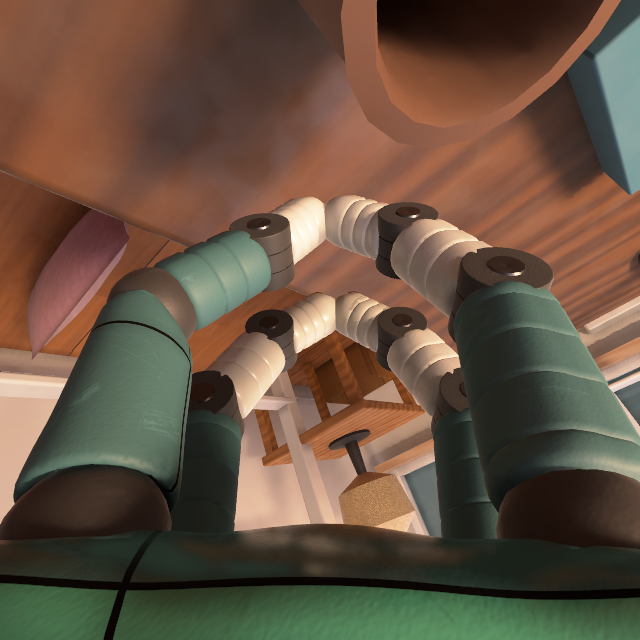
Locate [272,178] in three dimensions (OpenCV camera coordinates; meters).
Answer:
(-0.026, -0.076, 0.210)

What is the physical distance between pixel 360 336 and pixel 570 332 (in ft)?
0.246

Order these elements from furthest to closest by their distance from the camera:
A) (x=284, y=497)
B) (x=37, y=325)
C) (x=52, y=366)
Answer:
(x=284, y=497), (x=52, y=366), (x=37, y=325)

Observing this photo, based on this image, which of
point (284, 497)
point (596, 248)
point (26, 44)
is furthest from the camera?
point (284, 497)

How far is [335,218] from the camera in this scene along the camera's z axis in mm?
114

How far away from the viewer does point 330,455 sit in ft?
6.282

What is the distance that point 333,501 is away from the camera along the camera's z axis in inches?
86.07

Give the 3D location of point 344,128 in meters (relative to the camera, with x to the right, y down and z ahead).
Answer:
(0.013, -0.098, 0.199)

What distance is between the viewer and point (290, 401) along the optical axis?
5.379ft

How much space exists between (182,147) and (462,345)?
16.4 centimetres

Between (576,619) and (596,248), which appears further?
(596,248)

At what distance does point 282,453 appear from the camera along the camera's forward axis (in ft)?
5.226

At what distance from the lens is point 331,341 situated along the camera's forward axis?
1.582m

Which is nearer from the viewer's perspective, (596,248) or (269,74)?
(269,74)

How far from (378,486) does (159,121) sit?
156.2cm

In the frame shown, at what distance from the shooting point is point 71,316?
104.1cm

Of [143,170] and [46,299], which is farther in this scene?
[46,299]

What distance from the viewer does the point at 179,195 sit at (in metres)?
0.199

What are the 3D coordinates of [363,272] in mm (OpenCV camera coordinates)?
(35, -38, 314)

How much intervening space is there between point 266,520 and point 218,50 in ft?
6.339

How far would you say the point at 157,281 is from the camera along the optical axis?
8.0 cm

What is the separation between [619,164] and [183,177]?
0.897ft
